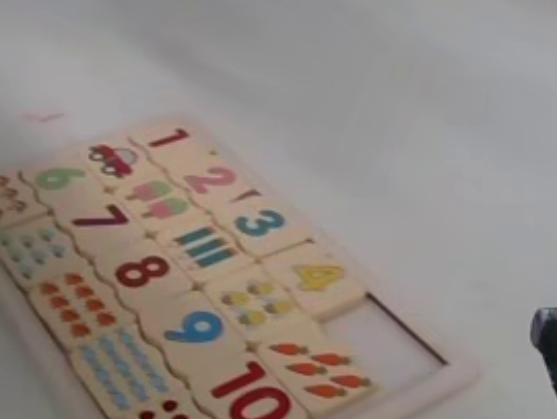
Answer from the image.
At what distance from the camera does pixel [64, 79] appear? 43.5 centimeters.
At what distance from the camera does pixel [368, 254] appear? 33.3 centimeters.
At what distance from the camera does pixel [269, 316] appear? 29.7 centimeters.
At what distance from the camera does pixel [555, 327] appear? 10.2 centimeters.
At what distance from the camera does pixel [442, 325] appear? 30.3 centimeters.
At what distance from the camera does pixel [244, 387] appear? 27.0 centimeters.
